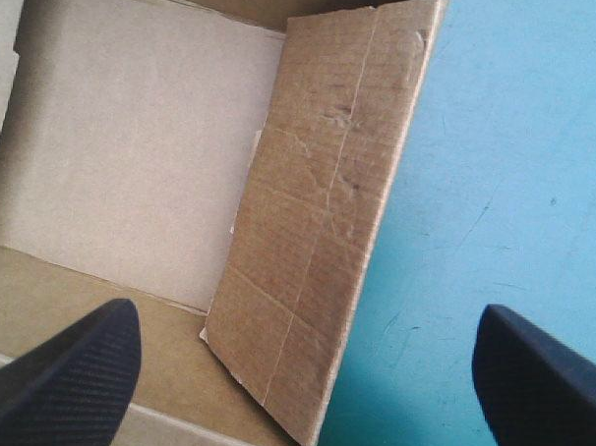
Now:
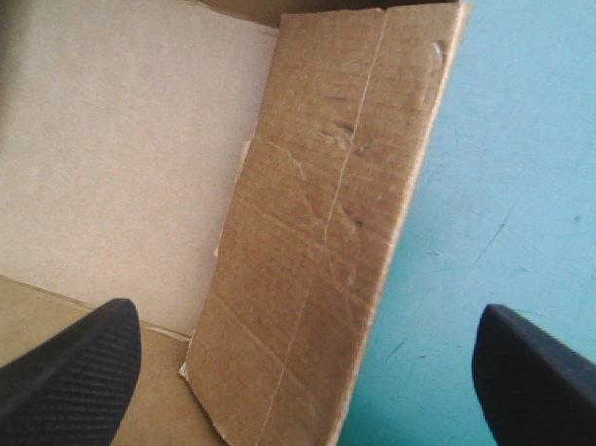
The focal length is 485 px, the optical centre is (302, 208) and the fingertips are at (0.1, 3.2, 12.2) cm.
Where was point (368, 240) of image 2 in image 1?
[363, 199]
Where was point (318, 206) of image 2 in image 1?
[321, 177]
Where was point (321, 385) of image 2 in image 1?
[324, 323]
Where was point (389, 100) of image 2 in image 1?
[381, 83]
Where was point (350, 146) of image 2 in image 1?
[348, 124]
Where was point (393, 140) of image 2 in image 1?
[384, 115]
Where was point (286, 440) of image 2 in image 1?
[295, 373]
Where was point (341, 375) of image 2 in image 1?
[341, 311]
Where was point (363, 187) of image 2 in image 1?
[359, 156]
